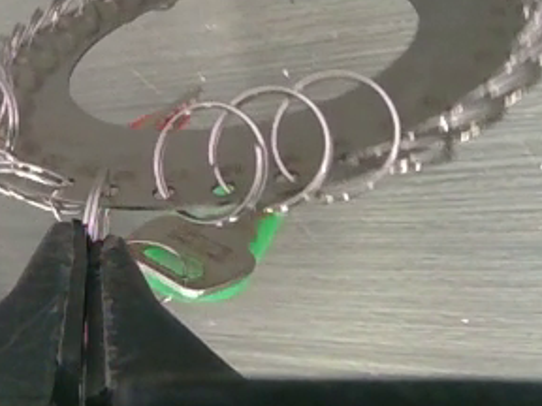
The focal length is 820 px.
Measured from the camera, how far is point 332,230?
1.138ft

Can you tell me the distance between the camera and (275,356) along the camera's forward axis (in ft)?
1.305

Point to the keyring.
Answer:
(74, 61)

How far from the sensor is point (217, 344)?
40.7cm

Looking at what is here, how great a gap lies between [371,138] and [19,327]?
0.091 metres

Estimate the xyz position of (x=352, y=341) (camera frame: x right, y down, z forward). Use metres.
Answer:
(0.034, 0.061, 0.377)

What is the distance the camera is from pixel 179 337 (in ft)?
0.314

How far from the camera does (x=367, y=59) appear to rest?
30.0 cm

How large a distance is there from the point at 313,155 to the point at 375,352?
0.230 meters

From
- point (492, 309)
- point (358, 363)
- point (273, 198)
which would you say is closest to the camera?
point (273, 198)

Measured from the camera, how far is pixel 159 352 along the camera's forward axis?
9.0 centimetres

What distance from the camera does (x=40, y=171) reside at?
161 mm

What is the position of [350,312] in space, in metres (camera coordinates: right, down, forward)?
(0.032, 0.047, 0.369)

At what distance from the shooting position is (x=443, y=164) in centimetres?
31.7

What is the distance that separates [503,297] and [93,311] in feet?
0.853

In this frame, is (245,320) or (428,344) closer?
(428,344)

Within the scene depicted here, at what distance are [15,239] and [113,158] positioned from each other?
27.3 centimetres

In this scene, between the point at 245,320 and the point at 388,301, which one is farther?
the point at 245,320
